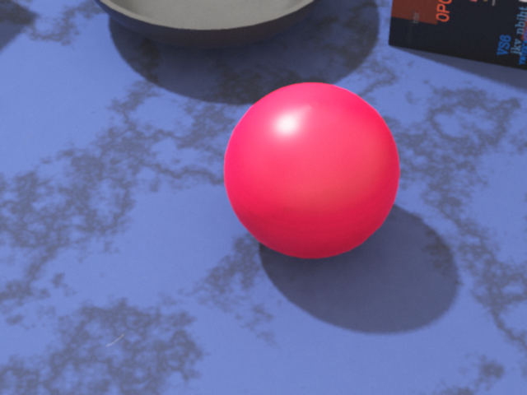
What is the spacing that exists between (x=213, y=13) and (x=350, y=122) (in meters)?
0.167

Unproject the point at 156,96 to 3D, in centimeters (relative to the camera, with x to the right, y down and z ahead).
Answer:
(-4.8, -4.6, 52.5)

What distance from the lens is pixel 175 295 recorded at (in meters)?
0.442

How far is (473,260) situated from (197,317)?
0.111 metres

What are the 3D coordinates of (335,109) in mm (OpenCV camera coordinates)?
(26, -32, 418)

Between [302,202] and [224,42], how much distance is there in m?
0.131

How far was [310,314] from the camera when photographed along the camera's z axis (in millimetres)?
436

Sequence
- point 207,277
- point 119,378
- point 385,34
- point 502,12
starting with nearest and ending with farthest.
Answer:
1. point 119,378
2. point 207,277
3. point 502,12
4. point 385,34

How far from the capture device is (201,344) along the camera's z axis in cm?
42.6

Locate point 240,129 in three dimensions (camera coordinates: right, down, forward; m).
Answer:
(-0.009, -0.025, 0.430)

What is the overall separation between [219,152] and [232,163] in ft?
0.236

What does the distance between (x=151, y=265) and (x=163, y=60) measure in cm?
12.8

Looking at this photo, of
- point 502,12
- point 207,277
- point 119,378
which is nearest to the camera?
point 119,378

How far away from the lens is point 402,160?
1.626ft

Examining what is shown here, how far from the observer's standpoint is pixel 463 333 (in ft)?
1.410

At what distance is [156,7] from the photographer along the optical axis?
0.565 m

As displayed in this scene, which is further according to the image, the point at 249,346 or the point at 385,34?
the point at 385,34

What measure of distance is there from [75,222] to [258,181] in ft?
0.305

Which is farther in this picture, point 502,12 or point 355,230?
point 502,12

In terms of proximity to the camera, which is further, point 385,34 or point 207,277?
point 385,34

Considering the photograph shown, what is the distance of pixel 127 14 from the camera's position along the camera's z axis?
0.513 m

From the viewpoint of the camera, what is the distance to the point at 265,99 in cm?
43.3

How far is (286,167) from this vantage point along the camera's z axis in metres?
0.411
